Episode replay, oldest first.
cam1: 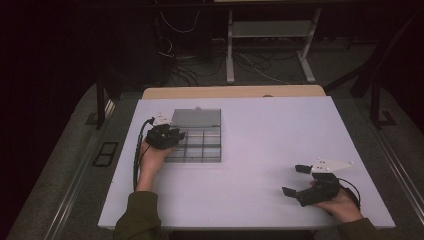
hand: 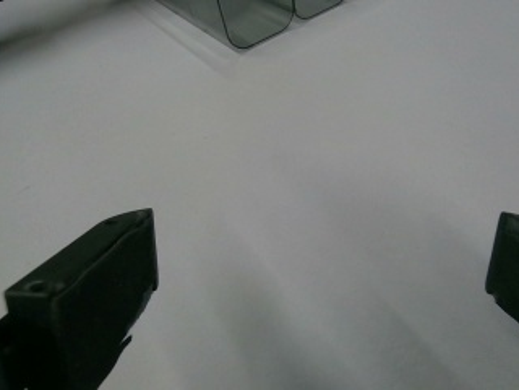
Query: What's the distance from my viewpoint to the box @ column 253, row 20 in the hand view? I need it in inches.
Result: About 10.2 inches.
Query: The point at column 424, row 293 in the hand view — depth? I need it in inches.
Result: About 5.0 inches.
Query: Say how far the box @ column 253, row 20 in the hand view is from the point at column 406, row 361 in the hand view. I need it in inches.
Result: About 9.4 inches.
